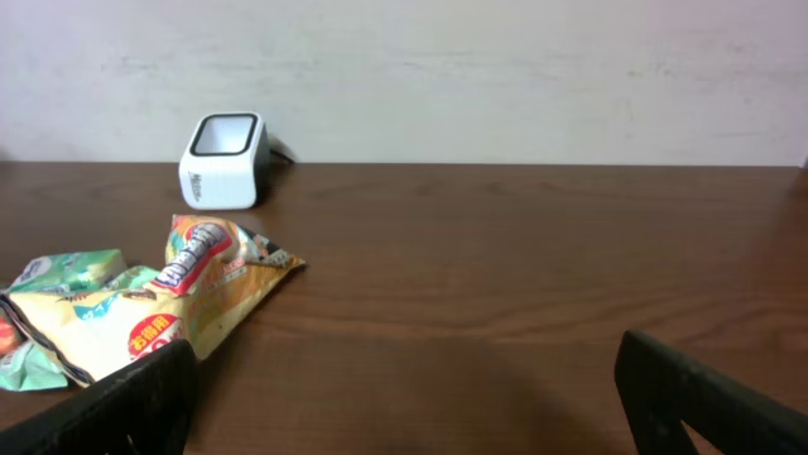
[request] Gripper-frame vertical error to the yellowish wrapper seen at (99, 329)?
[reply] 76 mm down.
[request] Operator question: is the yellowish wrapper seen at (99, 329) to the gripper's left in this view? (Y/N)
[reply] Y
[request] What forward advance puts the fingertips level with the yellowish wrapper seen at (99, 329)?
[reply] Roughly 109 mm.
